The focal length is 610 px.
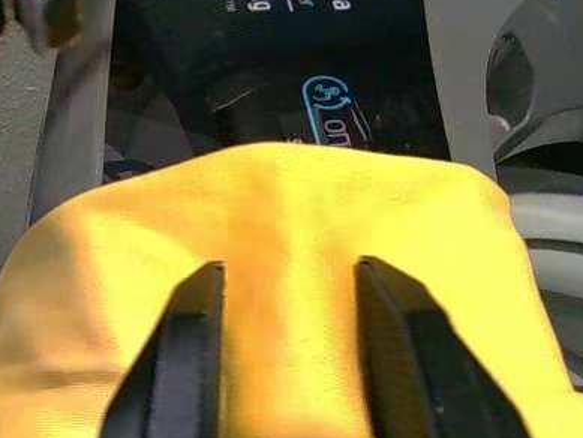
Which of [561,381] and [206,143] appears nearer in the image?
[561,381]

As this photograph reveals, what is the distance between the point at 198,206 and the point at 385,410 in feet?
0.199

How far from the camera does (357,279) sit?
0.370 feet

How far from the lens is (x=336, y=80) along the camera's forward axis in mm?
171

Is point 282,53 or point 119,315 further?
point 282,53

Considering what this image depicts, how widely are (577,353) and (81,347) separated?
1.058 ft

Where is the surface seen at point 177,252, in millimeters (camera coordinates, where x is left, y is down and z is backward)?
(23, 7, -119)

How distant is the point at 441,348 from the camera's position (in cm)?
8.5

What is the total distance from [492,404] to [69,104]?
0.459ft

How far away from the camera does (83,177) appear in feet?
0.495

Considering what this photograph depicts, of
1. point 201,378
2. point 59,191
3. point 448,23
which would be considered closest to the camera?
point 201,378

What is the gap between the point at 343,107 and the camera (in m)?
0.166

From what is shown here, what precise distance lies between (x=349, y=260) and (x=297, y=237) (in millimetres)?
11

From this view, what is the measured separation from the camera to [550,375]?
0.113 metres

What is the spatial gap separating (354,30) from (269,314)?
102mm

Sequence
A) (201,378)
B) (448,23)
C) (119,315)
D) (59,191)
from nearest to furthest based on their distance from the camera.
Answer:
(201,378), (119,315), (59,191), (448,23)

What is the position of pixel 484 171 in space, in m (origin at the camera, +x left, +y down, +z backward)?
(-0.049, -0.012, -0.160)

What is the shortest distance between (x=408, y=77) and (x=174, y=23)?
0.071 metres

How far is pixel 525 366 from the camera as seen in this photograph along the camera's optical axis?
0.111m

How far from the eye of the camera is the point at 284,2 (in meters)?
0.184

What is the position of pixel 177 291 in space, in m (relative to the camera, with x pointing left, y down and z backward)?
(0.019, 0.012, -0.101)

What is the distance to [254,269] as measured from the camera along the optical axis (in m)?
0.117

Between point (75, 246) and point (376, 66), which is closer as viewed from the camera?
point (75, 246)
